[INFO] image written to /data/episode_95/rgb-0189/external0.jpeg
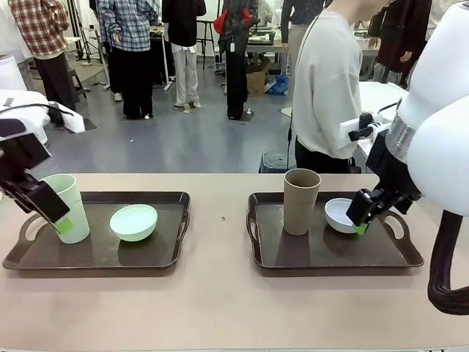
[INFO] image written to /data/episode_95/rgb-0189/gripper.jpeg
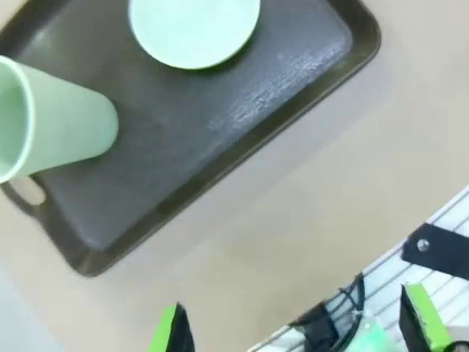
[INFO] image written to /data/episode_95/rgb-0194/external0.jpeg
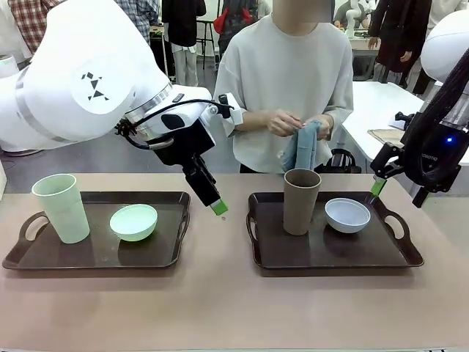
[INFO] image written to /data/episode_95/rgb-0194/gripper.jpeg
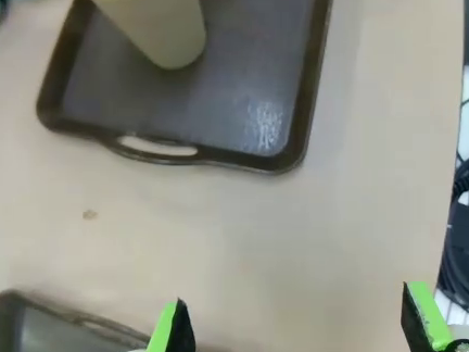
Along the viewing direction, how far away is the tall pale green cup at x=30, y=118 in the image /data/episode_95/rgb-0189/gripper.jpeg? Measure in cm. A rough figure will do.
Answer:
Looks like 23 centimetres.
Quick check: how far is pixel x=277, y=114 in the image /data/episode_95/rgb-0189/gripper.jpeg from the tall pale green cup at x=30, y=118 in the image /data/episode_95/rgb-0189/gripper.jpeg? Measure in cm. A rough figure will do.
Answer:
About 22 centimetres, straight-line.
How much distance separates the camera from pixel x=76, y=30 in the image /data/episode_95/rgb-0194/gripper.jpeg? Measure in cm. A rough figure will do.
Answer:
41 centimetres from the camera.
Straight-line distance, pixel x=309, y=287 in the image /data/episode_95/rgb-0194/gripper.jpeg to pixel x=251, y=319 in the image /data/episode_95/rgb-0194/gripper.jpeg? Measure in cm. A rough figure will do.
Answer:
Around 6 centimetres, point to point.
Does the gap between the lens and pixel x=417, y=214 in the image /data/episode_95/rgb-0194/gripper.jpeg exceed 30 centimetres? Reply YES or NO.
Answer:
YES
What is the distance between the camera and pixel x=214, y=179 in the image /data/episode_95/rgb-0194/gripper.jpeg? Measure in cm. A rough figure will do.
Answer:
It's roughly 38 centimetres from the lens.
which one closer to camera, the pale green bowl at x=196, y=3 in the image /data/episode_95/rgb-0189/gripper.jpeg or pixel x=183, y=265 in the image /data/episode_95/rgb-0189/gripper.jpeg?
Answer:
The pale green bowl at x=196, y=3 in the image /data/episode_95/rgb-0189/gripper.jpeg is closest.
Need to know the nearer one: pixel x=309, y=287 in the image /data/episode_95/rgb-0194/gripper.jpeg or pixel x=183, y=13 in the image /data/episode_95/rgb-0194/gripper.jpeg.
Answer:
Pretty sure it's pixel x=183, y=13 in the image /data/episode_95/rgb-0194/gripper.jpeg.
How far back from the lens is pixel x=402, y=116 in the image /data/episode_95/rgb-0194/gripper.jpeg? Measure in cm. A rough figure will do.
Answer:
Somewhere near 37 centimetres.
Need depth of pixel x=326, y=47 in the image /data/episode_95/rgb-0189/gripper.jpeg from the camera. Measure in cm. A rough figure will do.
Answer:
About 35 centimetres from the camera.
